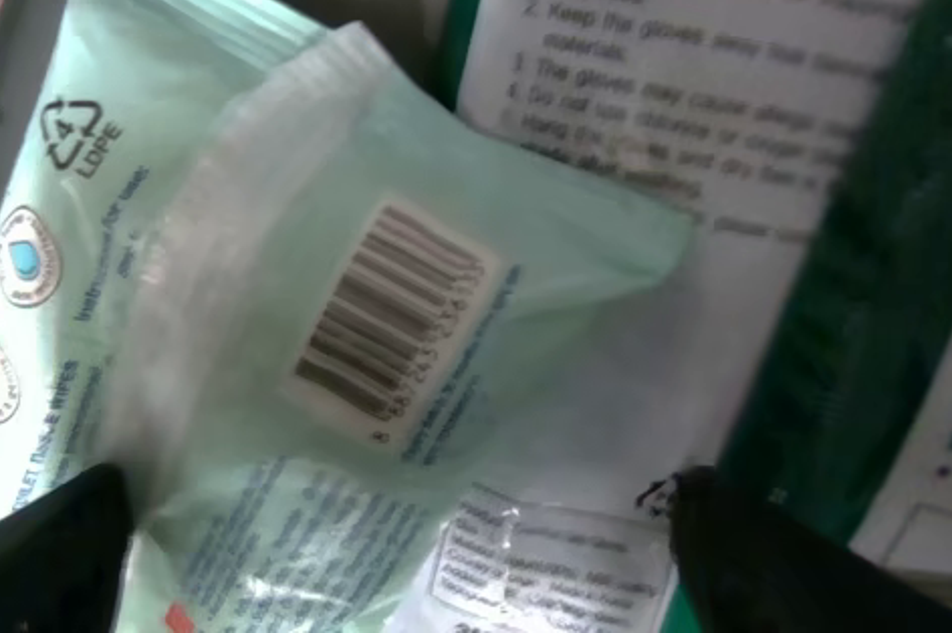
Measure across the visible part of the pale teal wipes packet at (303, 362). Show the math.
True span ≈ 5.2 cm
Opposite edges: (145, 266), (472, 466)
Apparent span = √((472 - 145)² + (466 - 266)²) = 383 px
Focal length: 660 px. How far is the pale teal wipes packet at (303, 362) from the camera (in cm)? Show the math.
Depth = focal length · true span / apparent span = 660 · 5.2 / 383 = 9.0 cm
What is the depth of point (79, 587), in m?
0.085
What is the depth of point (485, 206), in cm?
8.3
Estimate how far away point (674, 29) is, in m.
0.080
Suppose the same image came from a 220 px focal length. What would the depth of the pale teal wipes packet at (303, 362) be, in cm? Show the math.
Depth = focal length · true span / apparent span = 220 · 5.2 / 383 = 3.0 cm
